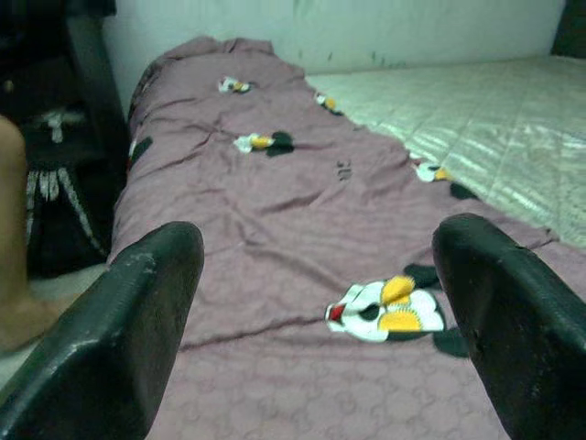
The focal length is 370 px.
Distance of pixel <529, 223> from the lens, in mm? Around 509 millimeters
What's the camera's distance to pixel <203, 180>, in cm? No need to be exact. Around 61 centimeters
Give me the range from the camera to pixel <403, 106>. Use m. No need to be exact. Around 1.01 meters
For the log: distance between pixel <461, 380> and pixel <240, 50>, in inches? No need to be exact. Around 49 inches
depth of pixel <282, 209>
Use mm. Around 498 millimeters
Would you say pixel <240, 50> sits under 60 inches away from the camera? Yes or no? Yes
